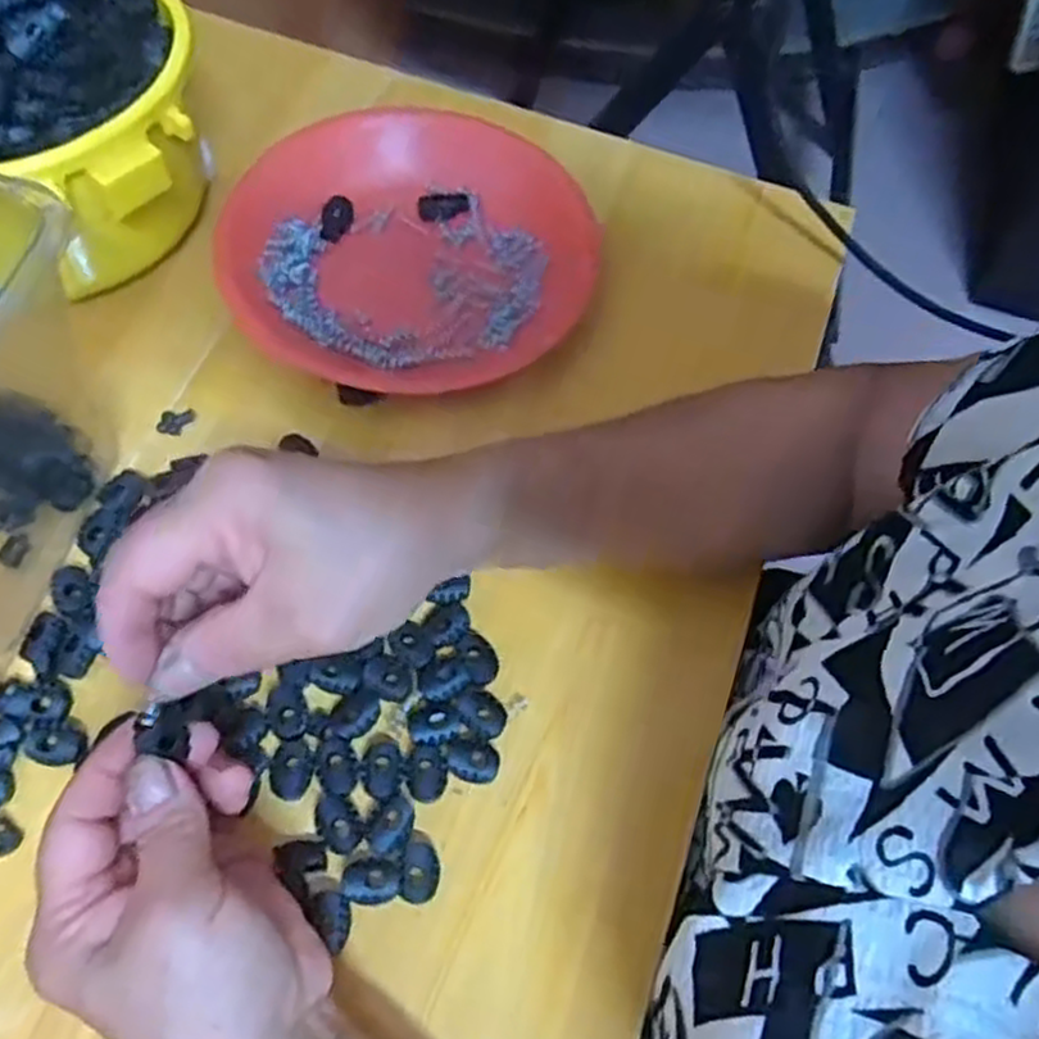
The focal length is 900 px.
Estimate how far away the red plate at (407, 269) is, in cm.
48.7
